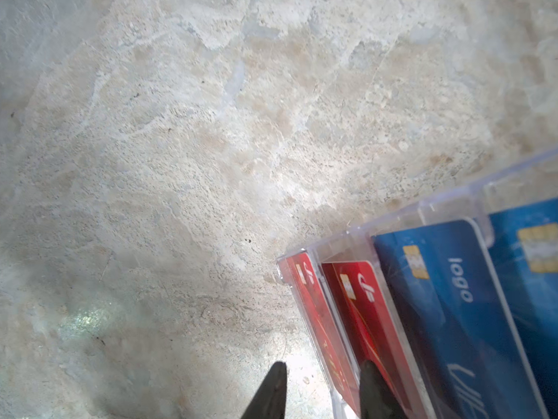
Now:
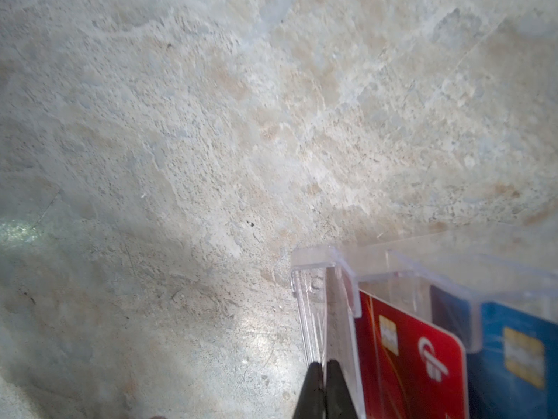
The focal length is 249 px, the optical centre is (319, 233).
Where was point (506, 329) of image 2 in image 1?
[404, 247]
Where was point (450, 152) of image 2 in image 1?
[386, 143]
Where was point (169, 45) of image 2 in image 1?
[169, 130]
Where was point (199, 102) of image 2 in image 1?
[195, 161]
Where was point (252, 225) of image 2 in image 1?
[249, 241]
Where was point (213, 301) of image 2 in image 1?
[232, 310]
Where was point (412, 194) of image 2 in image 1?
[365, 183]
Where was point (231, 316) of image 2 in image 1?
[248, 319]
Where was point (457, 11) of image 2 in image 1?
[362, 43]
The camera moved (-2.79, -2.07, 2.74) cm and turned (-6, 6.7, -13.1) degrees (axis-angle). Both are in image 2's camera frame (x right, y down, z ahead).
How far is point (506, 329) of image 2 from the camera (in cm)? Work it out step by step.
In image 1: (404, 247)
Lens distortion: small, but non-square pixels can throw off triangulation
Depth by eye ≈ 6.0 cm
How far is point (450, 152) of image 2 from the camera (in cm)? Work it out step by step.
In image 1: (386, 143)
Lens distortion: small
Without the rotation = (386, 143) rotated by (6, -6.7, 13.1) degrees = (380, 130)
Parallax in x = 380 - 450 = -70 px
Pixels from centre = 380 - 319 = 61 px
Depth = (focal length × move right - pixels from centre × move ahead) / parallax = (249 × (-2.79) - 61 × 2.74) / (-70) = (-694.71 - 167.14) / (-70) = -861.85 / (-70) = 12.3 cm
